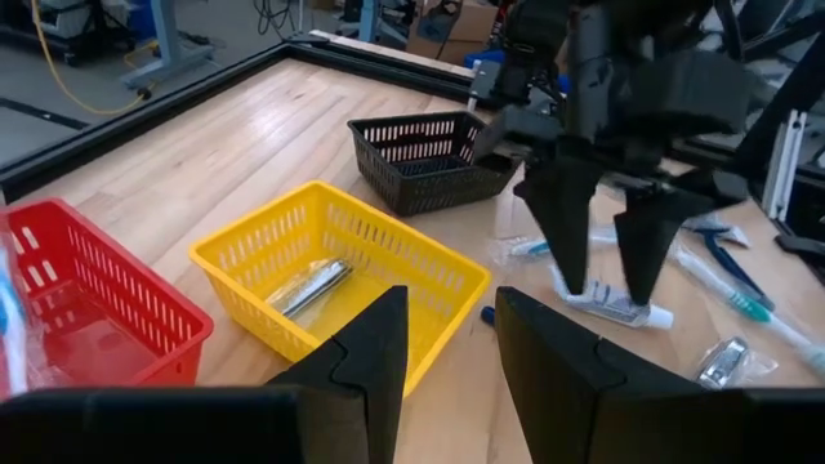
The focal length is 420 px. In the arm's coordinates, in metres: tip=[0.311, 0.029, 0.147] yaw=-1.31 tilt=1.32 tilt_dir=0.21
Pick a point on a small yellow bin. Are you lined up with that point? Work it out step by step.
Small yellow bin: pixel (316, 224)
Going straight down, the gripper lands: below the image
Error right in the image ≈ -0.067 m
Error up in the image ≈ 0.191 m
Image right, in the arm's axes = (cos(yaw), sin(yaw)) = (cos(-1.31), sin(-1.31)) = (0.258, -0.966)
Image up, in the arm's axes = (-sin(yaw), cos(yaw)) = (0.966, 0.258)
Move = error right × image right + error up × image up = -0.067 × (0.258, -0.966) + 0.191 × (0.966, 0.258) = (0.167, 0.114) m
New position = tip + move = (0.311, 0.029) + (0.167, 0.114) = (0.478, 0.143) m
Length of the move = √(0.167² + 0.114²) = 0.202 m
Lined up (within 0.02 m)? 0.202 ≥ 0.02, so no
